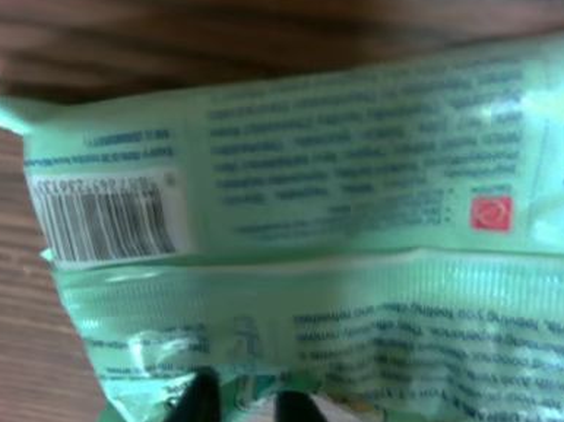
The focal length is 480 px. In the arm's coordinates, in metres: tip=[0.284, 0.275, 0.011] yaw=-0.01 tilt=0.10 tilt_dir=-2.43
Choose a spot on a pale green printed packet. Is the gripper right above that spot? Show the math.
Pale green printed packet: pixel (535, 146)
Spot straight below the gripper: (252, 394)
Error right in the picture ≈ 0.045 m
Error up in the picture ≈ 0.050 m
Picture right, in the arm's axes = (cos(yaw), sin(yaw)) = (cos(-0.01), sin(-0.01)) = (1.000, -0.010)
Picture up, in the arm's axes = (-sin(yaw), cos(yaw)) = (0.010, 1.000)
Move = error right * picture right + error up * picture up = 0.045 * (1.000, -0.010) + 0.050 * (0.010, 1.000) = (0.045, 0.050) m
Target = tip + move = (0.284, 0.275) + (0.045, 0.050) = (0.329, 0.325) m
Distance to move = sqrt(0.045^2 + 0.050^2) = 0.067 m
Lined up (within 0.02 m)? 0.067 >= 0.02, so no
